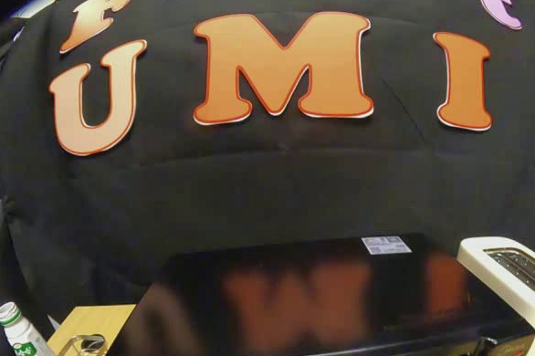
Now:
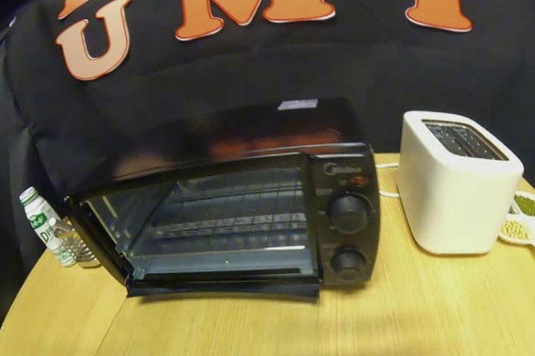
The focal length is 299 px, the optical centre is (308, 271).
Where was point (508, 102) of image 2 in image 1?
[515, 205]
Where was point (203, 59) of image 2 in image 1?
[220, 156]
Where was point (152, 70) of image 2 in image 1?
[156, 160]
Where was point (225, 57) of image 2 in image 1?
[247, 156]
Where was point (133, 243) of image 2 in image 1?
out of view
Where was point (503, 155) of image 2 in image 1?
out of view
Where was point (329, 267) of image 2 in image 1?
out of view
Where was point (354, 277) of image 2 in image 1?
out of view
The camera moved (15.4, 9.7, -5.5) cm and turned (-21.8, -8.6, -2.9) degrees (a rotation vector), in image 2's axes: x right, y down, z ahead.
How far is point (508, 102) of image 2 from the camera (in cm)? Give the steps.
Match in image 1: (515, 205)
Lens distortion: too large to triangulate
Depth ≈ 48.5 cm
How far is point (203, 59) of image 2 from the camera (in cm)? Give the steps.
Match in image 1: (220, 156)
Lens distortion: too large to triangulate
Depth ≈ 47.1 cm
